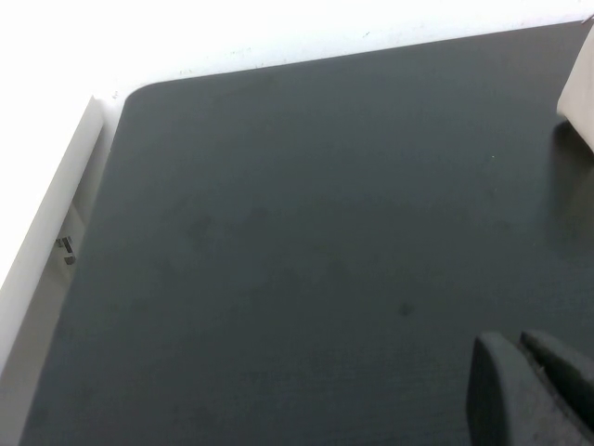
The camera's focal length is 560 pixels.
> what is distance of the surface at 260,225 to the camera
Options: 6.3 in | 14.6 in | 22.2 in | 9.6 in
14.6 in
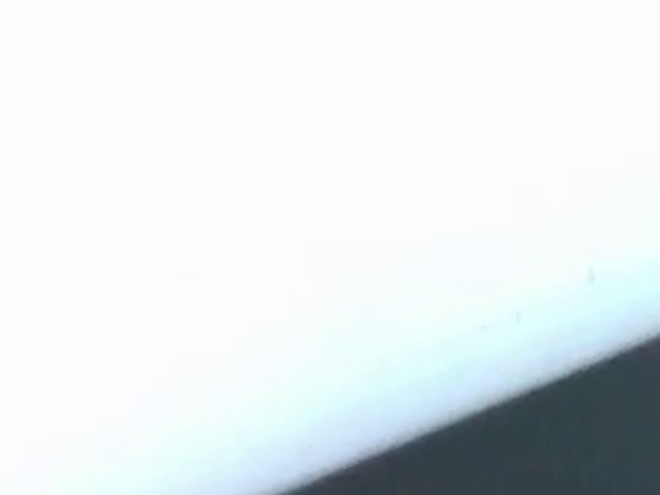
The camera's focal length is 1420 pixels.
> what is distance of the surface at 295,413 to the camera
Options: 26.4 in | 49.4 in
26.4 in
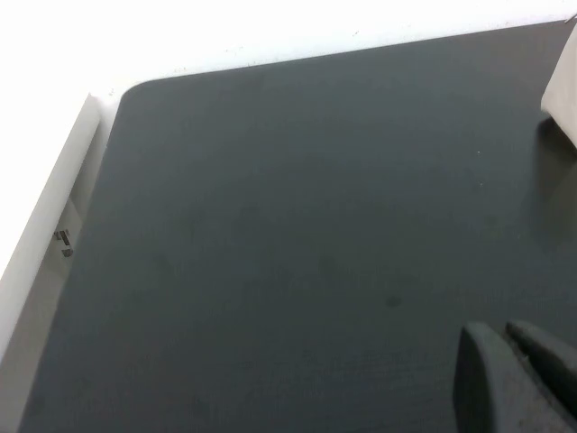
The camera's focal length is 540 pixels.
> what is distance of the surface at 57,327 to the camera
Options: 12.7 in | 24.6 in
12.7 in
